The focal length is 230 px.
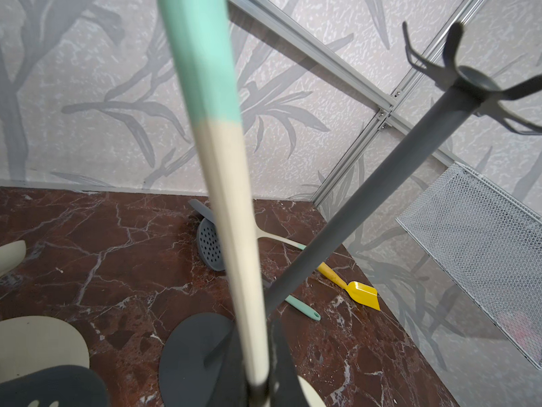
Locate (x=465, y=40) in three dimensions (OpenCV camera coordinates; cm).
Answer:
(50.2, -39.5, 60.7)

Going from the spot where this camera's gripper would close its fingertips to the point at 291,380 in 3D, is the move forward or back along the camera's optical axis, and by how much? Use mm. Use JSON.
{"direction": "back", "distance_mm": 31}

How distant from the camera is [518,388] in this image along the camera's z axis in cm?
51.9

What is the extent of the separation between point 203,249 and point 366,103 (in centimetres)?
60.6

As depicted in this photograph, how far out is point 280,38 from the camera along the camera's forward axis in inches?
17.39

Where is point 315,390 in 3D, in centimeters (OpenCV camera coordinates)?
(7.4, 29.6, 39.1)

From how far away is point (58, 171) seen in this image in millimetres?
405

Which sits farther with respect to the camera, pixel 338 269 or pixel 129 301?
pixel 338 269

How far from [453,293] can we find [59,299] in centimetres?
82.2

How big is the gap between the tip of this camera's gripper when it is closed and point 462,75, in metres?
0.153

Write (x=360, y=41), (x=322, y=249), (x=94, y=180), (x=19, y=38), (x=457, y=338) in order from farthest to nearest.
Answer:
(x=457, y=338), (x=360, y=41), (x=94, y=180), (x=19, y=38), (x=322, y=249)

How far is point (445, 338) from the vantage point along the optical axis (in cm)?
61.7

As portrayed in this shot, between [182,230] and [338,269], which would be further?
[338,269]

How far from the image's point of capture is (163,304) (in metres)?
0.356

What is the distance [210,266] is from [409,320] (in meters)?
0.614

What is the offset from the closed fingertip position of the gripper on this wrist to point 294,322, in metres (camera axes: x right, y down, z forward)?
(0.050, 0.174, 0.368)

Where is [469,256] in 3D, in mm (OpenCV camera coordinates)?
(480, 121, 571)

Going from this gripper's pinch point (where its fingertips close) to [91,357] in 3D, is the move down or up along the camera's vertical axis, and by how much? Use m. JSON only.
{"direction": "down", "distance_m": 0.127}

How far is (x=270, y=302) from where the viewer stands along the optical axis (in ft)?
0.779

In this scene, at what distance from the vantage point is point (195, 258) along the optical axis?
44.4cm

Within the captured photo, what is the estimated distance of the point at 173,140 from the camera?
18.80 inches

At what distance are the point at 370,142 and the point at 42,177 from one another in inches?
33.33

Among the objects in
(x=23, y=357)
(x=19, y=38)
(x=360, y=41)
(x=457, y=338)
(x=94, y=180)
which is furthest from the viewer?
(x=457, y=338)

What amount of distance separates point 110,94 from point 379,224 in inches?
30.08

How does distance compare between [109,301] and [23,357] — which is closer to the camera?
[23,357]

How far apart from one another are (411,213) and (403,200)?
0.112m

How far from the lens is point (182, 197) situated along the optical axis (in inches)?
21.03
